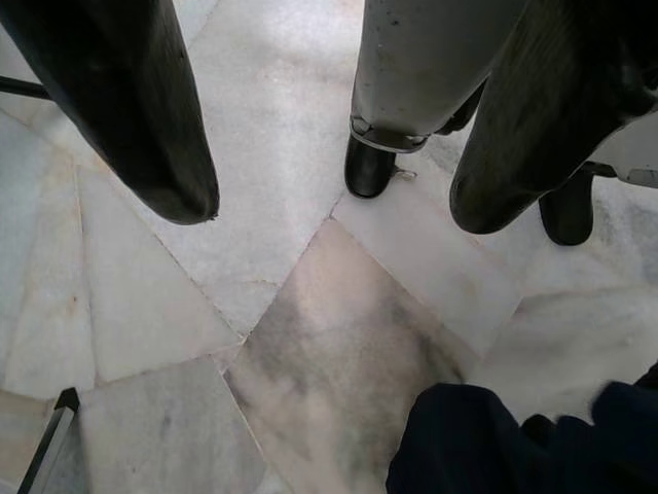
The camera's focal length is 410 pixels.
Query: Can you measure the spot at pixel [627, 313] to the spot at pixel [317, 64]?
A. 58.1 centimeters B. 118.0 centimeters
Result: A. 58.1 centimeters
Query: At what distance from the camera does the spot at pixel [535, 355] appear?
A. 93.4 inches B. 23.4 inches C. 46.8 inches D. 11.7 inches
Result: B. 23.4 inches
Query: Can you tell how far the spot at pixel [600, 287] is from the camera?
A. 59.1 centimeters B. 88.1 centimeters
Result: A. 59.1 centimeters
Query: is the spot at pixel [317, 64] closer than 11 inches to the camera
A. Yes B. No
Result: B. No
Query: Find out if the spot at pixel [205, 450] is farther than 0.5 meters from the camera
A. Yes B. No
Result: A. Yes
